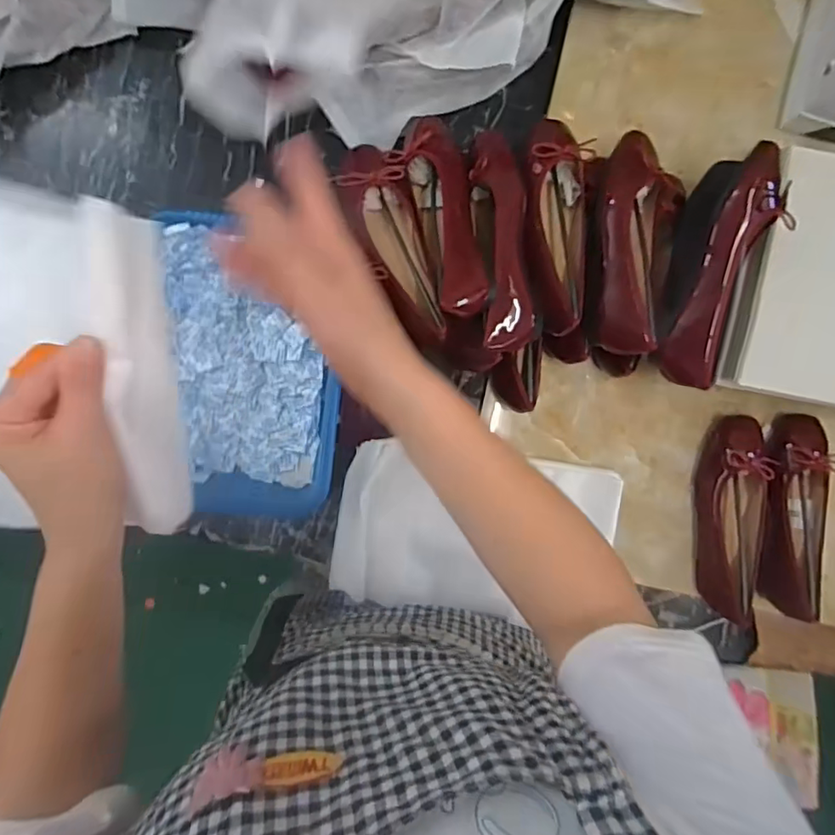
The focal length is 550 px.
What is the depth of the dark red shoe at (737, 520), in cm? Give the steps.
Edges: (740, 414), (716, 611)
True size across the line of sight ≈ 24.7 cm
Size in the image = √((740 − 716)² + (611 − 414)²) = 198 px
Distance = focal length × true size / size in the image = 550 × 24.7 / 198 = 68.6 cm
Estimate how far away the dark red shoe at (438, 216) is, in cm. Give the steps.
Edges: (422, 119), (470, 316)
True size across the line of sight ≈ 22.4 cm
Size in the image = √((470 − 422)² + (316 − 119)²) = 203 px
Distance = focal length × true size / size in the image = 550 × 22.4 / 203 = 60.7 cm
